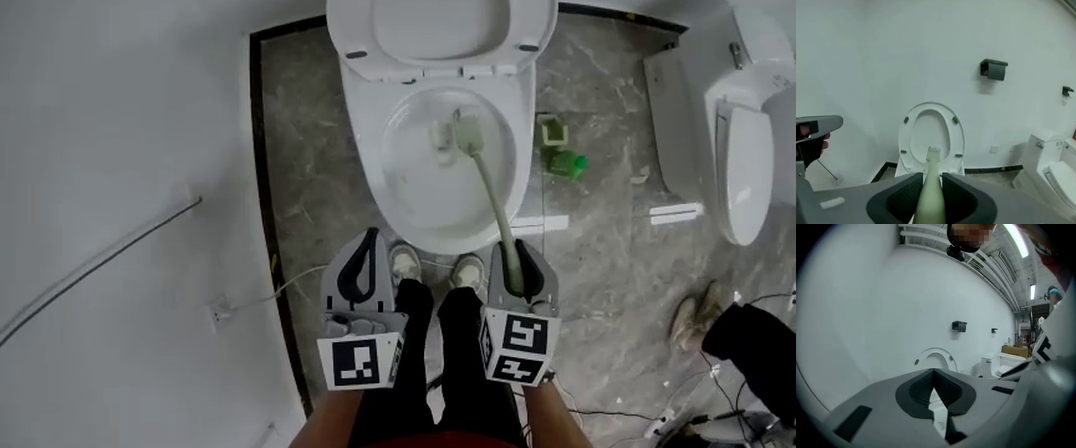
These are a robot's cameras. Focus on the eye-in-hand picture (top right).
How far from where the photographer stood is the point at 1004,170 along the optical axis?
0.814 meters

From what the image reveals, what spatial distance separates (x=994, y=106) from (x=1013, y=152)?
0.585 meters

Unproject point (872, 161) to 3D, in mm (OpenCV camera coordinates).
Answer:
(-666, 493, 749)

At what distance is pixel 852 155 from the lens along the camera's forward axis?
541 millimetres

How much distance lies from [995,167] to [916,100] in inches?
43.75

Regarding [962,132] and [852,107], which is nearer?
[962,132]

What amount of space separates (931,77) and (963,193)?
0.748m

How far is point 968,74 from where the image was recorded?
26.95 inches

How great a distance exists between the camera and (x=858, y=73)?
680 millimetres

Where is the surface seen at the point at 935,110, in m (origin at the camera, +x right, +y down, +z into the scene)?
(-0.003, -0.007, 0.474)

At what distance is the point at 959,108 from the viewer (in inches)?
29.31

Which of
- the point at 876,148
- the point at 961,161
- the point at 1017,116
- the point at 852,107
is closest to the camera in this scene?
the point at 961,161

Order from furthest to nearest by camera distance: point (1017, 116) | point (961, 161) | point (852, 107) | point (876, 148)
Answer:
point (876, 148) > point (1017, 116) > point (852, 107) > point (961, 161)

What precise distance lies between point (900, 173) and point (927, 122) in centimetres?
35.0

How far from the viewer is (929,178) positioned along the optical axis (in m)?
0.100

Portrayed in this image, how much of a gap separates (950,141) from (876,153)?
86.3cm

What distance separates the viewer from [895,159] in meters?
0.920

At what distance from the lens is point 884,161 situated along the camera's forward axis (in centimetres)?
92.5

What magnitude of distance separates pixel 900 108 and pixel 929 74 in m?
0.389

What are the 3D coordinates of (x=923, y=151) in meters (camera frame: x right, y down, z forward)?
(-0.069, 0.222, 0.483)

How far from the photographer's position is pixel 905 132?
1.602 ft

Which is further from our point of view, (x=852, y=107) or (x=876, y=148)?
(x=876, y=148)

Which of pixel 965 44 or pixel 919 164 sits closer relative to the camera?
pixel 919 164
